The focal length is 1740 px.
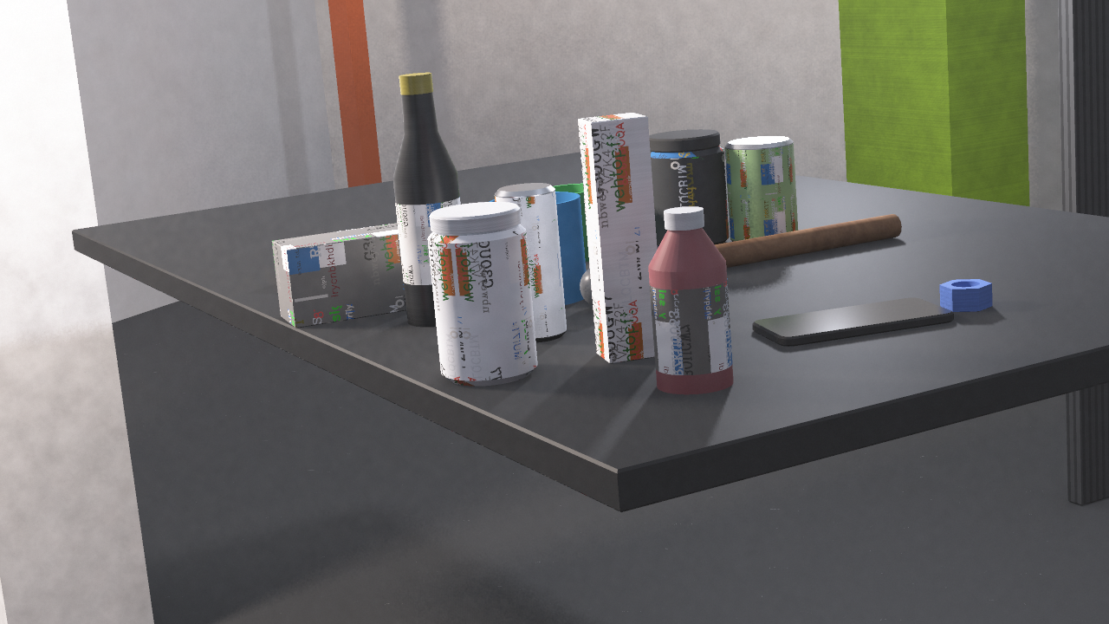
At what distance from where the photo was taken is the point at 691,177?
1.85 metres

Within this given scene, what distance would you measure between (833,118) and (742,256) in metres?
3.51

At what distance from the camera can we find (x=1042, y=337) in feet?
4.56

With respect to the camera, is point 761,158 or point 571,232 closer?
point 571,232

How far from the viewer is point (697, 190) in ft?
6.09

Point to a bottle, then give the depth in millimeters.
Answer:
(690,308), 1296 millimeters

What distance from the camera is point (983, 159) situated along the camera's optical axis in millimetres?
3891

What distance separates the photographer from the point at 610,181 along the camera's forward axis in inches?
54.84

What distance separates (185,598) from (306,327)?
1376mm

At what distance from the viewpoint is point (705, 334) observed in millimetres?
1302

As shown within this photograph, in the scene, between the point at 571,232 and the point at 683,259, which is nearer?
the point at 683,259

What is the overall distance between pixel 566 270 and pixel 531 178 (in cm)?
89.2

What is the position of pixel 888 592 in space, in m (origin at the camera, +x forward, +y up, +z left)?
(2.674, -0.431, -0.514)

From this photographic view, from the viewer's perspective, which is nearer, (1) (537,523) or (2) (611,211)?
(2) (611,211)

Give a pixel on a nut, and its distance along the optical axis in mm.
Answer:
[966, 295], 1494 mm

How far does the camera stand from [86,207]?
8.341ft

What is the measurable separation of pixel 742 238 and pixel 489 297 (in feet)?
1.87

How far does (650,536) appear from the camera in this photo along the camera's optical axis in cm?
300.7

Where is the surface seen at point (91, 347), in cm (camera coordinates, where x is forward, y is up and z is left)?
(257.7, -5.3, 68.7)
